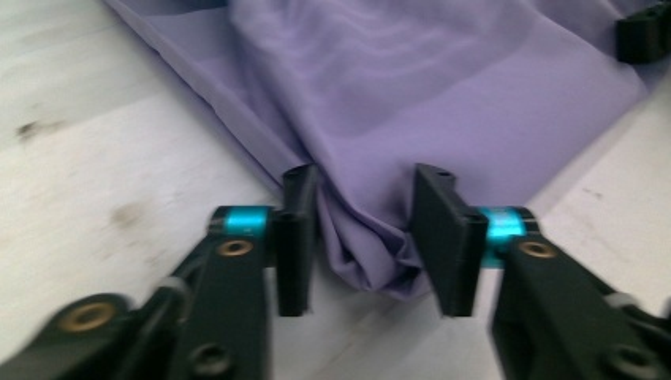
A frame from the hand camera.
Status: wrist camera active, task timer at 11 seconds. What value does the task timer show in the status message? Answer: 11 seconds
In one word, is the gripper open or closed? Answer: Open
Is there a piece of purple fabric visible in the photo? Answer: Yes, a piece of purple fabric is visible.
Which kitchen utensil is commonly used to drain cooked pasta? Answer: A colander
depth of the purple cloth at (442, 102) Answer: approximately 13.2 cm
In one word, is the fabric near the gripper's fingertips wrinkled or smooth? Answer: Wrinkled
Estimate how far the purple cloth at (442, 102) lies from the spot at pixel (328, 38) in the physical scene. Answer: approximately 5.1 cm
